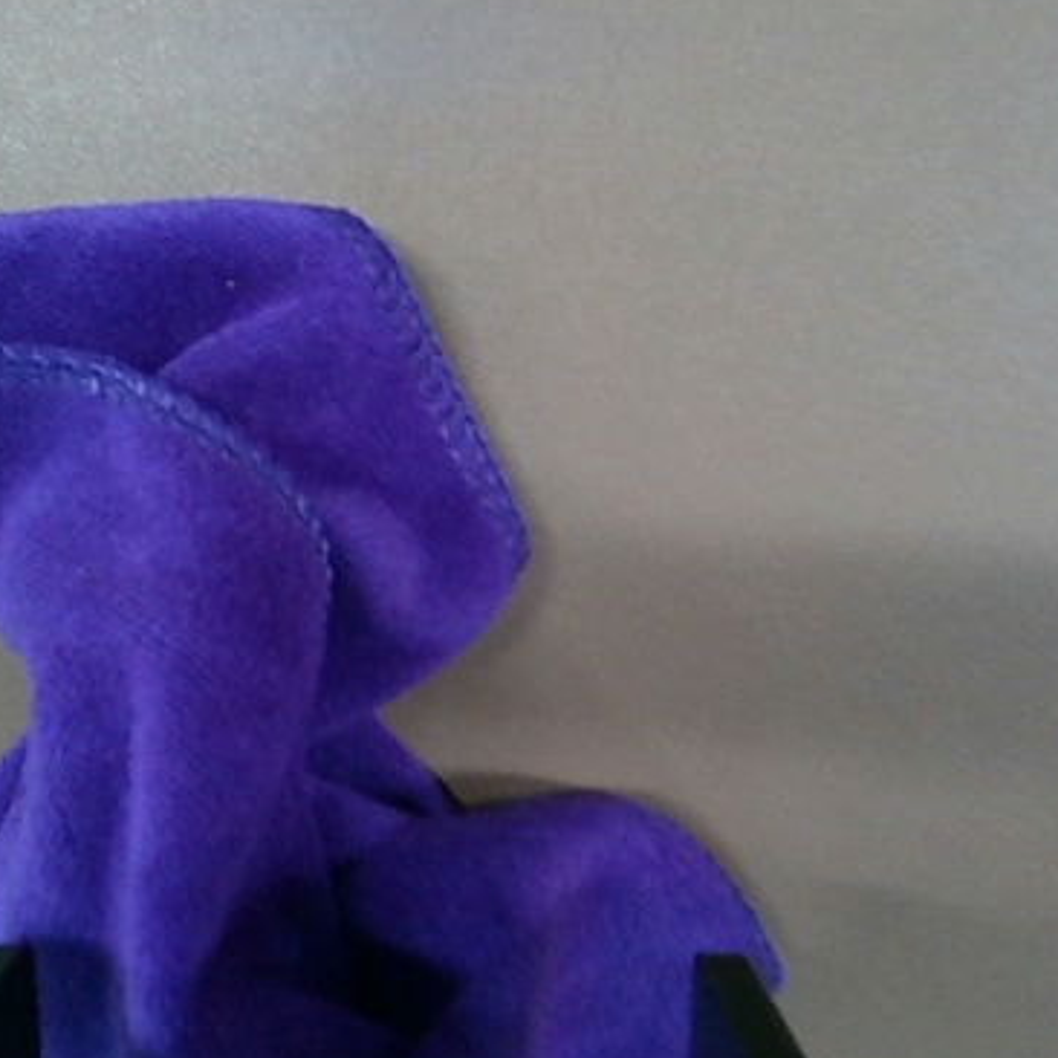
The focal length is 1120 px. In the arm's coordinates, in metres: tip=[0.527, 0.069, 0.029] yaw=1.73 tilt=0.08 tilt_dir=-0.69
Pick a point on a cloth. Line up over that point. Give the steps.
Cloth: pixel (342, 1018)
Going straight down, the gripper lands at: (375, 975)
Offset right in the picture ~ -0.003 m
Offset up in the picture ~ 0.002 m
Picture right, in the arm's axes = (cos(yaw), sin(yaw)) = (cos(1.73), sin(1.73)) = (-0.159, 0.987)
Picture up, in the arm's axes = (-sin(yaw), cos(yaw)) = (-0.987, -0.159)
Move = offset right * picture right + offset up * picture up = -0.003 * (-0.159, 0.987) + 0.002 * (-0.987, -0.159) = (-0.001, -0.003) m
Goal = tip + move = (0.527, 0.069) + (-0.001, -0.003) = (0.526, 0.066) m
Length of the move = sqrt((-0.001)**2 + (-0.003)**2) = 0.003 m
Lined up to begin with (within 0.02 m)? 0.003 < 0.02, so yes
